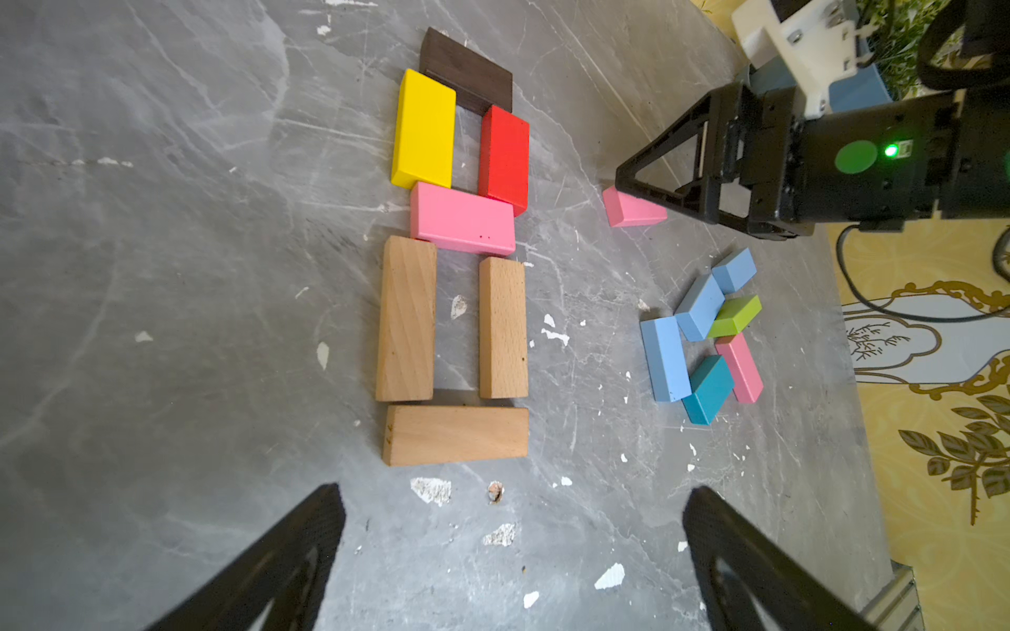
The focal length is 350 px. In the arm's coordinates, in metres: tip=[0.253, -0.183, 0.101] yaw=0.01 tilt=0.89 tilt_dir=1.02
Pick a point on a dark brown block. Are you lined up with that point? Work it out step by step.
Dark brown block: pixel (468, 72)
Where the gripper would land if lowered vertically: (412, 462)
Gap right in the image ≈ 0.020 m
Gap up in the image ≈ 0.209 m
Image right, in the arm's axes = (cos(yaw), sin(yaw)) = (cos(0.01), sin(0.01)) = (1.000, 0.010)
Image up, in the arm's axes = (-sin(yaw), cos(yaw)) = (-0.010, 1.000)
Move = gap right × image right + gap up × image up = 0.020 × (1.000, 0.010) + 0.209 × (-0.010, 1.000) = (0.018, 0.209) m
Target = tip + move = (0.253, -0.183) + (0.018, 0.209) = (0.271, 0.026) m
Distance to move = √(0.018² + 0.209²) = 0.210 m
Lined up (within 0.02 m)? 0.210 ≥ 0.02, so no
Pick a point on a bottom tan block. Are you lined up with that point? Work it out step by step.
Bottom tan block: pixel (456, 434)
Where the gripper would land if lowered vertically: (412, 462)
Gap right in the image ≈ 0.021 m
Gap up in the image ≈ 0.011 m
Image right, in the arm's axes = (cos(yaw), sin(yaw)) = (cos(0.01), sin(0.01)) = (1.000, 0.010)
Image up, in the arm's axes = (-sin(yaw), cos(yaw)) = (-0.010, 1.000)
Move = gap right × image right + gap up × image up = 0.021 × (1.000, 0.010) + 0.011 × (-0.010, 1.000) = (0.021, 0.011) m
Target = tip + move = (0.253, -0.183) + (0.021, 0.011) = (0.274, -0.172) m
Distance to move = √(0.021² + 0.011²) = 0.024 m
Lined up (within 0.02 m)? 0.024 ≥ 0.02, so no
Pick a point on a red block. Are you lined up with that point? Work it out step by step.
Red block: pixel (505, 156)
Where the gripper would land if lowered vertically: (412, 462)
Gap right in the image ≈ 0.047 m
Gap up in the image ≈ 0.164 m
Image right, in the arm's axes = (cos(yaw), sin(yaw)) = (cos(0.01), sin(0.01)) = (1.000, 0.010)
Image up, in the arm's axes = (-sin(yaw), cos(yaw)) = (-0.010, 1.000)
Move = gap right × image right + gap up × image up = 0.047 × (1.000, 0.010) + 0.164 × (-0.010, 1.000) = (0.045, 0.164) m
Target = tip + move = (0.253, -0.183) + (0.045, 0.164) = (0.298, -0.019) m
Distance to move = √(0.045² + 0.164²) = 0.170 m
Lined up (within 0.02 m)? 0.170 ≥ 0.02, so no
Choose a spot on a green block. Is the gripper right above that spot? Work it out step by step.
Green block: pixel (735, 316)
Where the gripper would land if lowered vertically: (412, 462)
Gap right in the image ≈ 0.277 m
Gap up in the image ≈ 0.091 m
Image right, in the arm's axes = (cos(yaw), sin(yaw)) = (cos(0.01), sin(0.01)) = (1.000, 0.010)
Image up, in the arm's axes = (-sin(yaw), cos(yaw)) = (-0.010, 1.000)
Move = gap right × image right + gap up × image up = 0.277 × (1.000, 0.010) + 0.091 × (-0.010, 1.000) = (0.276, 0.094) m
Target = tip + move = (0.253, -0.183) + (0.276, 0.094) = (0.529, -0.089) m
Distance to move = √(0.276² + 0.094²) = 0.292 m
Lined up (within 0.02 m)? 0.292 ≥ 0.02, so no
